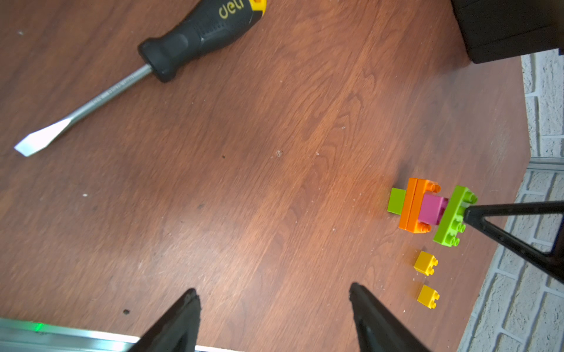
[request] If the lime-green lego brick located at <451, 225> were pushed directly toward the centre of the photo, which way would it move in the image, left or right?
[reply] Left.
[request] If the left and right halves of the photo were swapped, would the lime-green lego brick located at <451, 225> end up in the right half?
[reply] No.
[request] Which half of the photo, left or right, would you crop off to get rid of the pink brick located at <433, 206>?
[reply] Right.
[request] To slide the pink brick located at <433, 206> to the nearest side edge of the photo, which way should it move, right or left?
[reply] Right.
